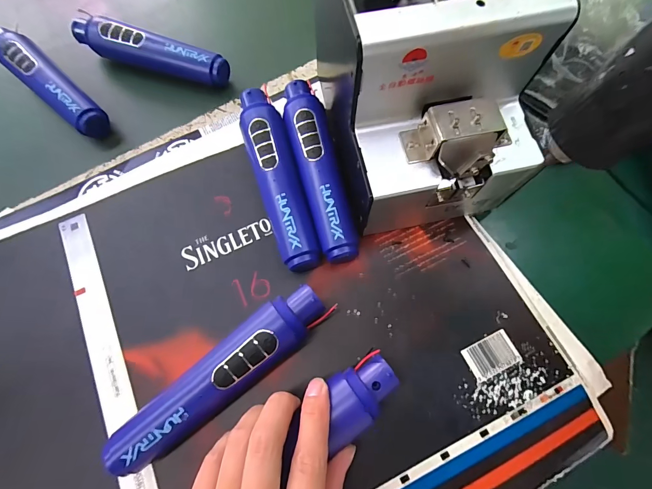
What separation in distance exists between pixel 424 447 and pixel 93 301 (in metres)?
0.289

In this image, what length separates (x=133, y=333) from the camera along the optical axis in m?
0.270

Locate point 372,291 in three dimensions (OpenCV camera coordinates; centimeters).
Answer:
(4.0, 3.9, 27.8)

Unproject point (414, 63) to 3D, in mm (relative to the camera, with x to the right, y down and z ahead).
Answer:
(51, -104, 189)

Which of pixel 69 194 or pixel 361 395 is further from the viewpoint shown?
pixel 69 194

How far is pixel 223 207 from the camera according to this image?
0.304 metres

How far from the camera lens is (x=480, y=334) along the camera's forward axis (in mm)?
262

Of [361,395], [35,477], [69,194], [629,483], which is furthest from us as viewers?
[629,483]

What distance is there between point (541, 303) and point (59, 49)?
0.567 metres

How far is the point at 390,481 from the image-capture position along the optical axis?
0.766ft

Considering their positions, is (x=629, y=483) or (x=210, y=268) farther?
(x=629, y=483)

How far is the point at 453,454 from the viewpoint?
0.237 meters

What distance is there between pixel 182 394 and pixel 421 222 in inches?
9.14

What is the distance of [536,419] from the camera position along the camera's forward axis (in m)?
0.241

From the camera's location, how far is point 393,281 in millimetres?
279

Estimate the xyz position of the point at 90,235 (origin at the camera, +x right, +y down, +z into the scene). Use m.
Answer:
(-0.216, -0.008, 0.305)

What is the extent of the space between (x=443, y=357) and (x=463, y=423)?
1.84 inches

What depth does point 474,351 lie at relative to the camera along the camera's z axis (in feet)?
0.848

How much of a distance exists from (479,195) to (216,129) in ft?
0.859

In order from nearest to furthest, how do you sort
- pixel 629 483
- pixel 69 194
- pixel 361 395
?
pixel 361 395
pixel 69 194
pixel 629 483

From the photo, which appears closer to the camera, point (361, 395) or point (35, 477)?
point (361, 395)

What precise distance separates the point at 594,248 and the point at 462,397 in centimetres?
19.3

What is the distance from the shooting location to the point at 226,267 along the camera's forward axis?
29.1cm
